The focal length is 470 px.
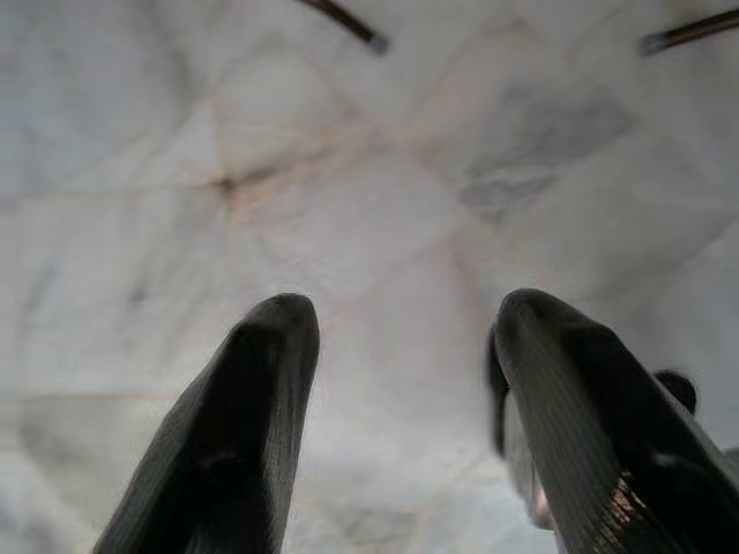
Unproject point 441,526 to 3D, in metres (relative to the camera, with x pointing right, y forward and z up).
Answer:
(0.091, 0.633, -0.339)

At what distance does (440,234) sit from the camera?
67.0 cm

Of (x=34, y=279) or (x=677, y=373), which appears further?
(x=34, y=279)

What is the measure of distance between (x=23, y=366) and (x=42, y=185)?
1.052 feet

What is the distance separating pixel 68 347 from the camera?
796mm

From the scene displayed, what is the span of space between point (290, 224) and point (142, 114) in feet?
1.17

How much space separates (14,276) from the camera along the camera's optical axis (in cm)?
82.3

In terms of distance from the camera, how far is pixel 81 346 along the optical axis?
0.79m

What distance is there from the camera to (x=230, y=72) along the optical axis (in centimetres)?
78.1

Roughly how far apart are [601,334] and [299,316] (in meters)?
0.05

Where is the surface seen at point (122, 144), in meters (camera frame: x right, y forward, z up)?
(-0.436, 0.804, 0.230)

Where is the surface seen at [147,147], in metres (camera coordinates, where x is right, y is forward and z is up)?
(-0.390, 0.796, 0.224)

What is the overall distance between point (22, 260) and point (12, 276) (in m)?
0.04

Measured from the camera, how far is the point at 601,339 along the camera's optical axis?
0.237 feet

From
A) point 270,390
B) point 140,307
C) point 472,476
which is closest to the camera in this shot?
point 270,390

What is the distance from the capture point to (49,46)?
0.83 m

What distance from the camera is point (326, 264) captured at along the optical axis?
2.247 ft

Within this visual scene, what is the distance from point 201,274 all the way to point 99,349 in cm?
23.3

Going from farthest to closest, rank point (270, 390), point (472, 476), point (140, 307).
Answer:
point (140, 307) > point (472, 476) > point (270, 390)

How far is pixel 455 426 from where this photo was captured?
2.097ft

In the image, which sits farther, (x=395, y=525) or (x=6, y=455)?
(x=6, y=455)

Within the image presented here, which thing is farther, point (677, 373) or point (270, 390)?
point (677, 373)
